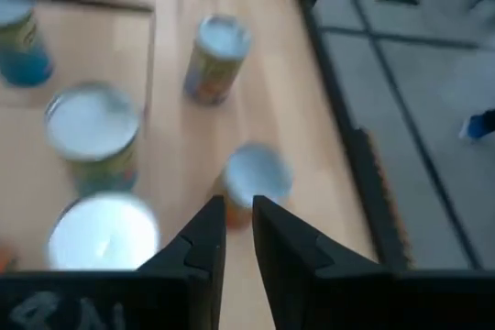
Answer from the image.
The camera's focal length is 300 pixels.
Q1. With x counting up from the image's left edge, would assigning the pale-blue-topped can at pixel (2, 18)'s x to the silver-topped metal can at pixel (91, 115) by mistake give an x that is too large or too small?
A1. too small

Q2. If a plate must go to the right of both the pale-blue-topped can at pixel (2, 18) and the silver-topped metal can at pixel (91, 115) in the image, which one must it go beside, the silver-topped metal can at pixel (91, 115) or the pale-blue-topped can at pixel (2, 18)?
A2. the silver-topped metal can

